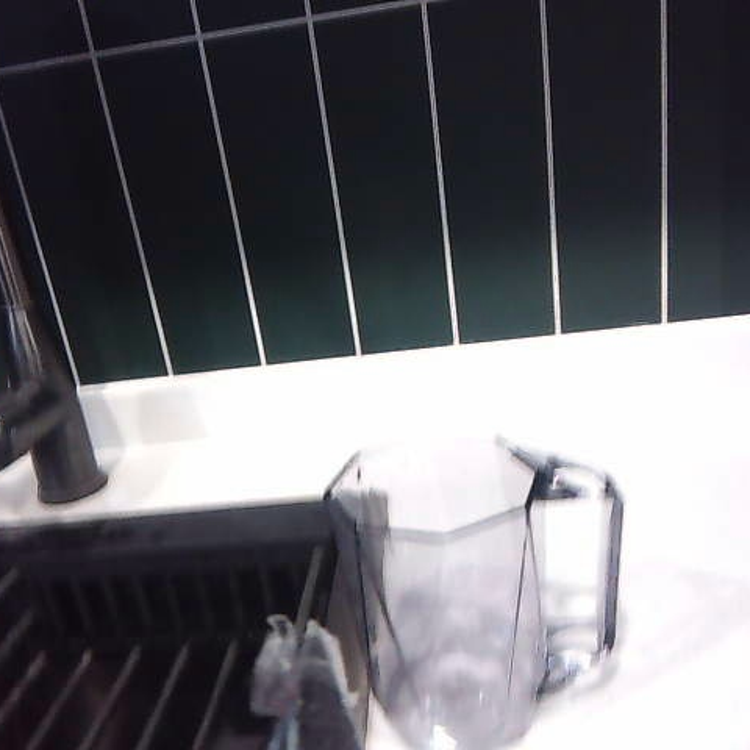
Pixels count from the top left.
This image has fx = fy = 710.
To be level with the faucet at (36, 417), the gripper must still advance 32.1 centimetres.
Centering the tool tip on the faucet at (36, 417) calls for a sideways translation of 21.4 centimetres to the left.
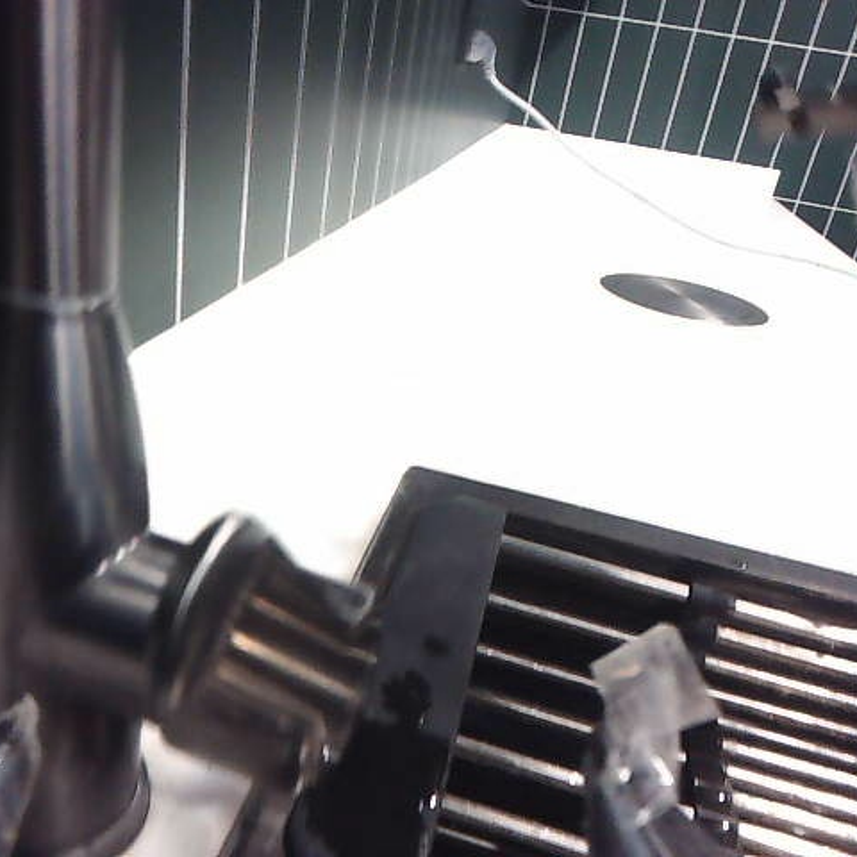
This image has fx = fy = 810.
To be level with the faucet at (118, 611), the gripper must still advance 5.9 centimetres.
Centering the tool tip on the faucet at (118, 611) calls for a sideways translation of 4.3 centimetres to the left.
